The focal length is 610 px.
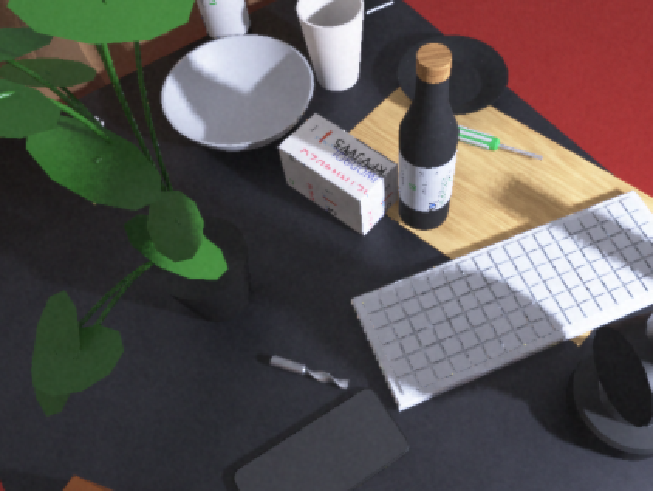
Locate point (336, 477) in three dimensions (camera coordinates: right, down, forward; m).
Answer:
(0.010, 0.218, 0.565)

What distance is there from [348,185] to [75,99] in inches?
10.64

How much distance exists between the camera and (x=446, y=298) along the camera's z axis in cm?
63.8

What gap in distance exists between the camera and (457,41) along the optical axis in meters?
0.836

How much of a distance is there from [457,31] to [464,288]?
5.378ft

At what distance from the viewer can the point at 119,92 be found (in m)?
0.426

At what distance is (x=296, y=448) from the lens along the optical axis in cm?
58.3

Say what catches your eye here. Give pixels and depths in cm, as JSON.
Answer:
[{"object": "box", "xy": [339, 172], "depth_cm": 67.1}, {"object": "cup", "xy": [333, 42], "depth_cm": 75.3}, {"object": "bowl", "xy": [237, 92], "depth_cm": 84.2}]

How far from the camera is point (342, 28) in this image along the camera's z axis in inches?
28.95

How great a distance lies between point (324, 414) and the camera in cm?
59.8

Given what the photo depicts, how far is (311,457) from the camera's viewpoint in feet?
1.894

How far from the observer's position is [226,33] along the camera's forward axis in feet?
2.735

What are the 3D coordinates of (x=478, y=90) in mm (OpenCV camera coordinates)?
(203, -205, 803)
